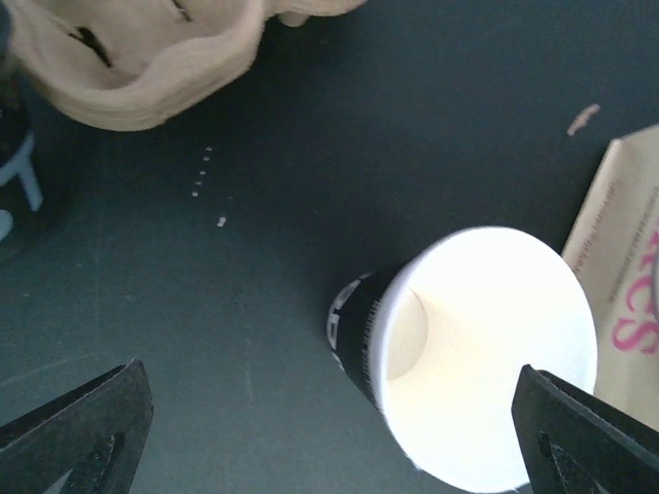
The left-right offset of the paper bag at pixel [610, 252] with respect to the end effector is seventeen centimetres right.
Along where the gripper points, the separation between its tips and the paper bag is fifteen centimetres.
